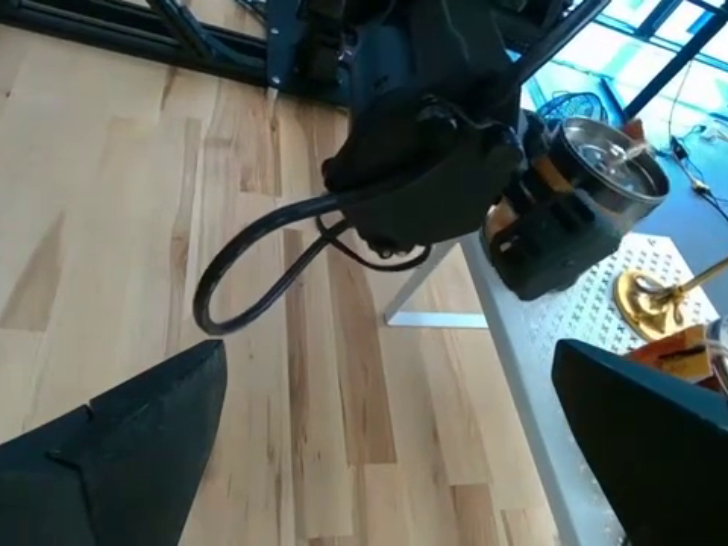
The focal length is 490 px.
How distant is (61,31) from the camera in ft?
1.705

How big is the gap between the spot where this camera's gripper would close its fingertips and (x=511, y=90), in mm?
113

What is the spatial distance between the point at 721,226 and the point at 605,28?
208.3 centimetres

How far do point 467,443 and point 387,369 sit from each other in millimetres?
95

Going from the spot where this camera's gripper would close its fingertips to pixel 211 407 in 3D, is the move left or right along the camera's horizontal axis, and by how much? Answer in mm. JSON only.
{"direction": "left", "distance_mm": 38}

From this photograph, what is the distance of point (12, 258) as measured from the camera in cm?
37.3

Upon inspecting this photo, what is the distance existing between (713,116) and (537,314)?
443.1 cm

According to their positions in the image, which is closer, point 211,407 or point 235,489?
point 211,407

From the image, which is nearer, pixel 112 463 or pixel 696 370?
pixel 112 463

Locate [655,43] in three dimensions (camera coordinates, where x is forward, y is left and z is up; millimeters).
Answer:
(4022, -2391, 1882)

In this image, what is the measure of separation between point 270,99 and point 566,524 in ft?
1.749

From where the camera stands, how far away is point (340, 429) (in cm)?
39.6

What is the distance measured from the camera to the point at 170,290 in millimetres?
408

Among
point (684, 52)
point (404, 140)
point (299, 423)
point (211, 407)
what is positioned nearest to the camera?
point (211, 407)

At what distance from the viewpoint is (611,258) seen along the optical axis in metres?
0.396

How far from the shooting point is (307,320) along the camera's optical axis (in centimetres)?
44.2

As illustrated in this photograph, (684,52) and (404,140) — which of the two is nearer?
(404,140)

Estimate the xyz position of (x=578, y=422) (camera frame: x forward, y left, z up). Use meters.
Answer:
(0.098, -0.043, -0.030)

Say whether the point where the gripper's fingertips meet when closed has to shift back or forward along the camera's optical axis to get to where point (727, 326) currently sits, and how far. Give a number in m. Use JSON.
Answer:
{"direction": "forward", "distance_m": 0.128}

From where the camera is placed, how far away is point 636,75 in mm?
3620

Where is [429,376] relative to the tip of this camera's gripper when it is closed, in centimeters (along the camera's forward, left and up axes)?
(34.9, -5.3, -7.8)

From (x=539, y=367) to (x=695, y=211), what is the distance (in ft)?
10.051

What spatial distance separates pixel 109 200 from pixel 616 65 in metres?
4.032

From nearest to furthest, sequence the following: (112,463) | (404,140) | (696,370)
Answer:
(112,463) < (404,140) < (696,370)

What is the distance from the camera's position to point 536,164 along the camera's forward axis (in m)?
0.260

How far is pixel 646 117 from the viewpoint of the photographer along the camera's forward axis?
322.5 centimetres

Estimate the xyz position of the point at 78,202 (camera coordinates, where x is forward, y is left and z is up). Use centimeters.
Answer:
(42.1, 25.1, 6.2)
